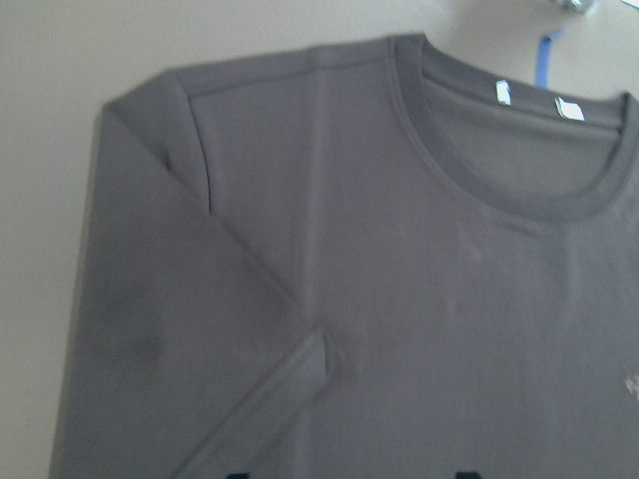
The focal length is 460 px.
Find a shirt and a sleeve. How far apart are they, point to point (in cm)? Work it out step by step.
Shirt: pixel (362, 266), depth ≈ 25.7 cm
Sleeve: pixel (196, 358), depth ≈ 22.2 cm
Gap in the image plane ≈ 9.3 cm
Depth gap = 25.7 - 22.2 = 3.5 cm
Straight-line distance = √(gap in the image plane² + depth gap²) = √(9.3² + 3.5²) = 9.9 cm
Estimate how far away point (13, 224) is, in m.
0.211
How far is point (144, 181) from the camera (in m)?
0.231
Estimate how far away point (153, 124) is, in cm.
23.8
